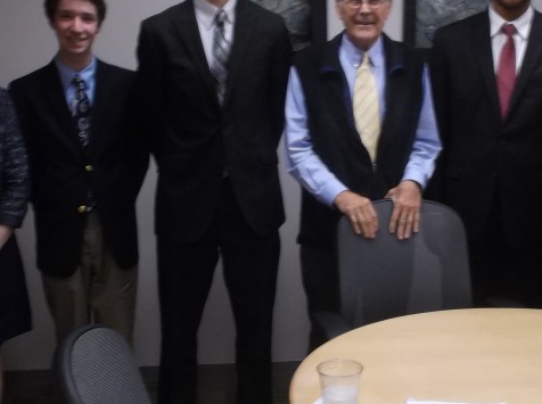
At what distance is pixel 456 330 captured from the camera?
1.92 meters

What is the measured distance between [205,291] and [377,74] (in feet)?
3.23

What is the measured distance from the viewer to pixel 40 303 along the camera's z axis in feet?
11.8

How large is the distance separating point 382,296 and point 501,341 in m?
0.54

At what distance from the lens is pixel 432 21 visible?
11.4 ft

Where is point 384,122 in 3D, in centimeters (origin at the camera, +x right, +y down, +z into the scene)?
(39, -27, 253)

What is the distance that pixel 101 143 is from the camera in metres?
2.67

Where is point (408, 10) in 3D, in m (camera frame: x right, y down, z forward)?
(0.64, -0.88, 3.45)

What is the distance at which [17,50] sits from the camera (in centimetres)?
349

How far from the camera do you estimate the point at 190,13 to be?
2.56 meters

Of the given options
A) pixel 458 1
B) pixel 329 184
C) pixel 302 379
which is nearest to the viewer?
pixel 302 379

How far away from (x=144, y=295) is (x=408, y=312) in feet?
5.46

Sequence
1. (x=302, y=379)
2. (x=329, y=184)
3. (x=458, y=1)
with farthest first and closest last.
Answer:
(x=458, y=1) > (x=329, y=184) > (x=302, y=379)

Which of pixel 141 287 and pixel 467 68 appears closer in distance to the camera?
pixel 467 68

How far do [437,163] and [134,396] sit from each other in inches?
64.6

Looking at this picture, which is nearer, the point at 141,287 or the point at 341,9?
the point at 341,9

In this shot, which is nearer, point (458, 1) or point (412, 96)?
point (412, 96)

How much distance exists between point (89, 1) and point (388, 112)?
106 cm

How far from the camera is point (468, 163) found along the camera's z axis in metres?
2.59

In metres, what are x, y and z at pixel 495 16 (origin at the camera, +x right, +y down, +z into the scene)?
(0.79, -0.65, 2.59)

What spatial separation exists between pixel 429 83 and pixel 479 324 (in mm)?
1031

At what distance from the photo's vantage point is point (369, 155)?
252cm

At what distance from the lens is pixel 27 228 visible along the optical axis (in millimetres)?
3536
